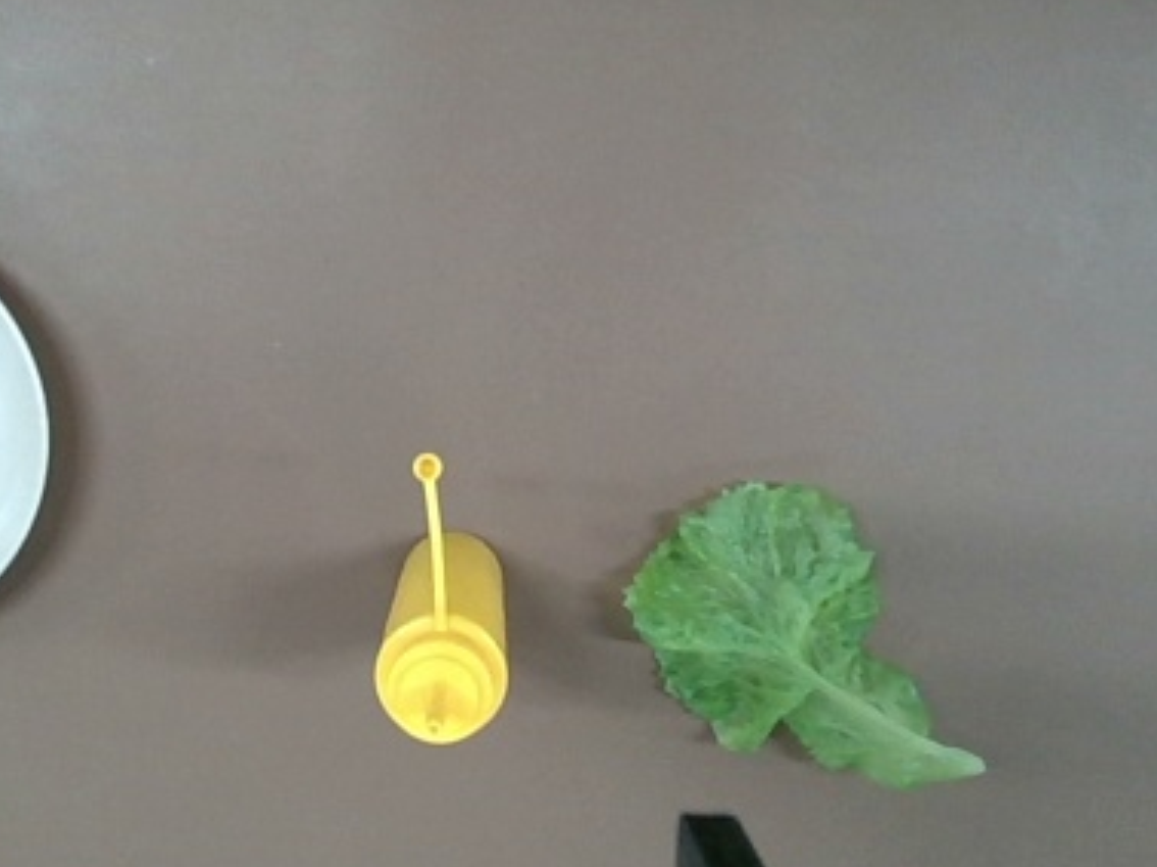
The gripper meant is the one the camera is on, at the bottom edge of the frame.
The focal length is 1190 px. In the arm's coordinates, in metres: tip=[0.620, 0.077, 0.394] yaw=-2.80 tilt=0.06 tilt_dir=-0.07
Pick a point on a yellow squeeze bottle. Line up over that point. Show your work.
Yellow squeeze bottle: pixel (442, 663)
Going straight down, the gripper lands at: (425, 507)
Offset right in the picture ~ 0.006 m
Offset up in the picture ~ -0.051 m
Picture right, in the arm's axes = (cos(yaw), sin(yaw)) = (cos(-2.80), sin(-2.80)) = (-0.942, -0.335)
Picture up, in the arm's axes = (-sin(yaw), cos(yaw)) = (0.335, -0.942)
Move = offset right * picture right + offset up * picture up = 0.006 * (-0.942, -0.335) + (-0.051) * (0.335, -0.942) = (-0.023, 0.046) m
New position = tip + move = (0.620, 0.077) + (-0.023, 0.046) = (0.597, 0.123) m
Length of the move = sqrt((-0.023)**2 + 0.046**2) = 0.051 m
Lined up already (within 0.02 m)? 0.051 >= 0.02, so no
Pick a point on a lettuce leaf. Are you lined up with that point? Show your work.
Lettuce leaf: pixel (754, 605)
Going straight down, the gripper lands at: (425, 507)
Offset right in the picture ~ 0.144 m
Offset up in the picture ~ -0.065 m
Picture right, in the arm's axes = (cos(yaw), sin(yaw)) = (cos(-2.80), sin(-2.80)) = (-0.942, -0.335)
Picture up, in the arm's axes = (-sin(yaw), cos(yaw)) = (0.335, -0.942)
Move = offset right * picture right + offset up * picture up = 0.144 * (-0.942, -0.335) + (-0.065) * (0.335, -0.942) = (-0.157, 0.013) m
New position = tip + move = (0.620, 0.077) + (-0.157, 0.013) = (0.463, 0.090) m
Length of the move = sqrt((-0.157)**2 + 0.013**2) = 0.158 m
Lined up (within 0.02 m)? 0.158 >= 0.02, so no
